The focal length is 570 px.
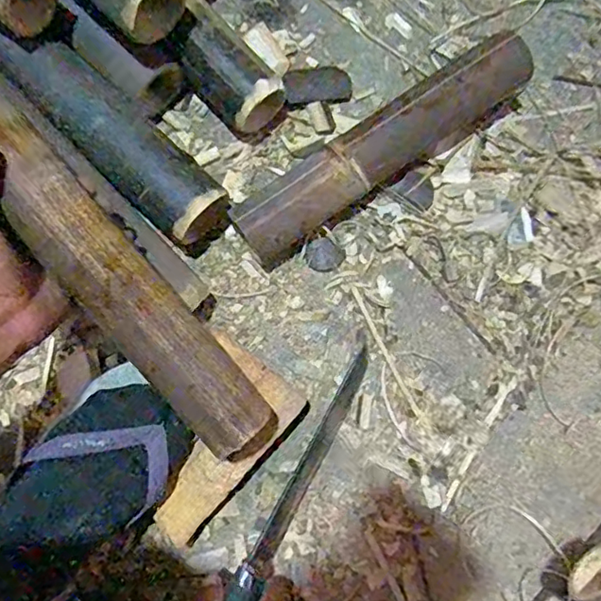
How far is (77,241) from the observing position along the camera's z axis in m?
0.396

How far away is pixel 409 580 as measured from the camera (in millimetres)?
532

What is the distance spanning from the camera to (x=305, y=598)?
52.5 centimetres

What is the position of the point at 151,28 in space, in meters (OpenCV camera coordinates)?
(-0.130, -0.238, 0.501)

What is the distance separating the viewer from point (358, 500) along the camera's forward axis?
54.1 centimetres

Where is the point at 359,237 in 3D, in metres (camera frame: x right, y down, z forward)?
(0.059, -0.063, 0.572)

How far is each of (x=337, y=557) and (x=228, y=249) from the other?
31.1cm

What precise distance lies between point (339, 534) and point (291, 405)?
0.437 ft

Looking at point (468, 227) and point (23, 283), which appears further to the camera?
point (468, 227)

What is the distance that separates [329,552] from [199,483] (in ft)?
0.461

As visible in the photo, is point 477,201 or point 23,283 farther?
point 477,201

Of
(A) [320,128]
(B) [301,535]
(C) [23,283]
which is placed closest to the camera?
(C) [23,283]

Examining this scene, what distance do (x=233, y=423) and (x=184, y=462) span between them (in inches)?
3.81

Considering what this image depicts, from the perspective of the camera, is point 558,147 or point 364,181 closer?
point 364,181

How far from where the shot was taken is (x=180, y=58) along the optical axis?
54.0cm

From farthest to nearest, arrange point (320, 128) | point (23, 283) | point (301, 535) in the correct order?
point (320, 128) → point (301, 535) → point (23, 283)

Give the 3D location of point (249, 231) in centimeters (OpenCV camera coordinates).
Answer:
(-4.5, -6.2, 51.2)

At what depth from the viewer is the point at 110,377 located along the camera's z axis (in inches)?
19.73

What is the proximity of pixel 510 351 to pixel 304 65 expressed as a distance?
1.182 ft

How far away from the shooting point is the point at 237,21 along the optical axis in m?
0.608

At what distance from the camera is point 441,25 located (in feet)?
1.992

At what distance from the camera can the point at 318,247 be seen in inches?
22.39

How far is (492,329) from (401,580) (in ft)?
0.833
